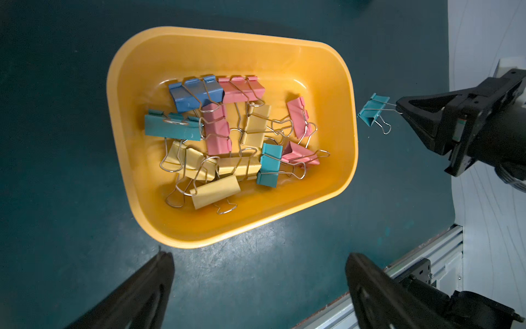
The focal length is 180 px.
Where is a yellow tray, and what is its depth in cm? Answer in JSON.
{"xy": [298, 67], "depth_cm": 23.4}
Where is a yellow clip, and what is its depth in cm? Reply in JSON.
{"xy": [218, 190], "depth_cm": 19.3}
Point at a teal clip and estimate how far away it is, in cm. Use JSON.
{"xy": [176, 127], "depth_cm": 17.7}
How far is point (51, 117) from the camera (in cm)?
15.5
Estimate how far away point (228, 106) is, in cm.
21.9
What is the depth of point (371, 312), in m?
0.078
